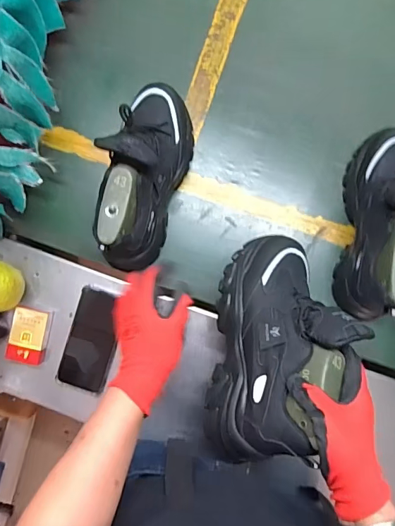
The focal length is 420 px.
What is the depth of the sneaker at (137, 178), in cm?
64.6
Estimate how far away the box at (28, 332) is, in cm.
68.3
